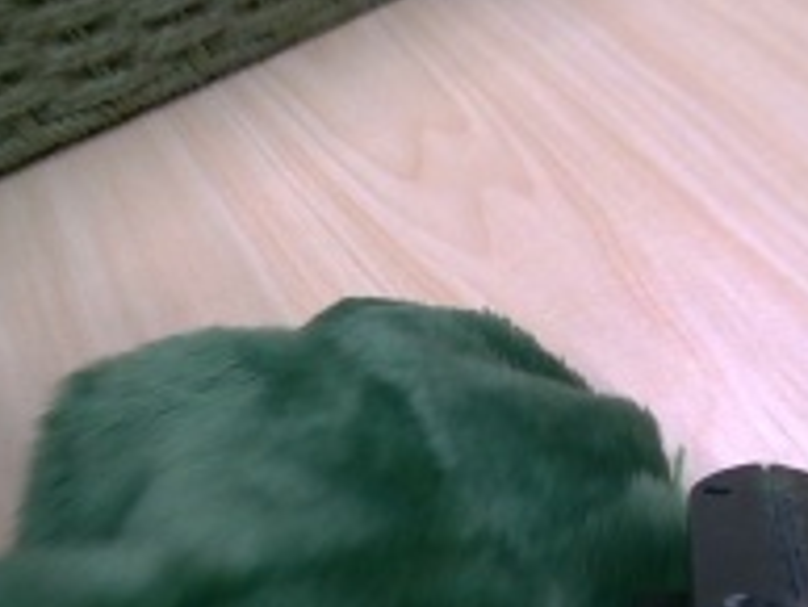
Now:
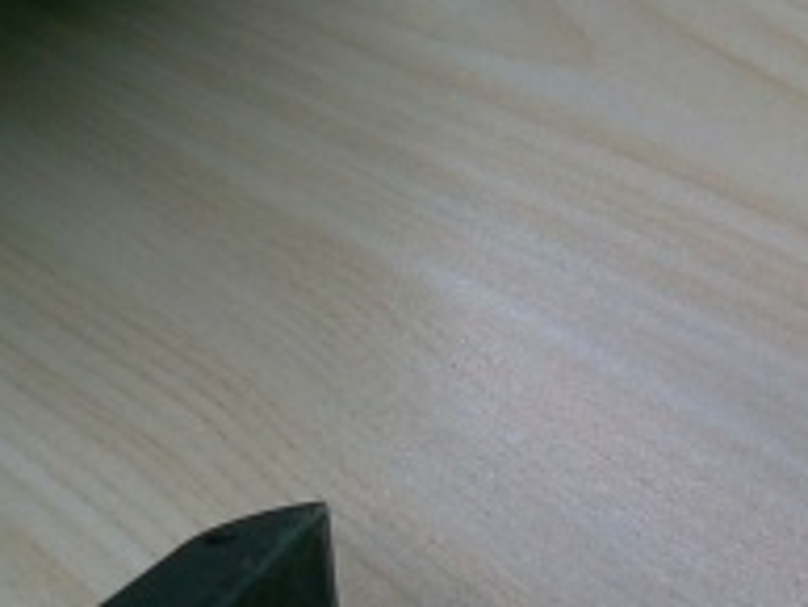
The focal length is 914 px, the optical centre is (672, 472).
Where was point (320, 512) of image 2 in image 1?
on the gripper
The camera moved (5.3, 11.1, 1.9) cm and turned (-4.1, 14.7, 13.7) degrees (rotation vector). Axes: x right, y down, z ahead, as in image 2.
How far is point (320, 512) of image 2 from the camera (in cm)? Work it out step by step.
Same point in image 1: it moves with the camera, so can't triangulate
Depth: about 8.1 cm
